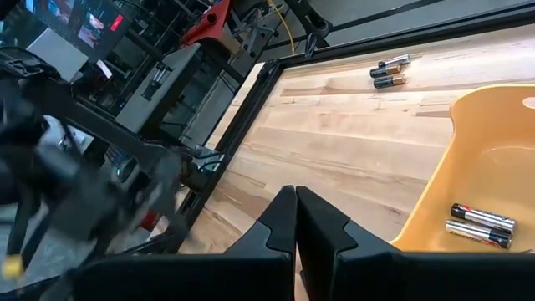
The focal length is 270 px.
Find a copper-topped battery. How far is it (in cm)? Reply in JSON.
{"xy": [396, 79], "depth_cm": 42.6}
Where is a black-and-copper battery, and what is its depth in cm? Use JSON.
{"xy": [481, 234], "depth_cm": 25.0}
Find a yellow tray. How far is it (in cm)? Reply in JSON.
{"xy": [483, 176], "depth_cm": 28.0}
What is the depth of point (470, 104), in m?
0.26
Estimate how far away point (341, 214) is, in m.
0.08
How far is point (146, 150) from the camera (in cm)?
56.1
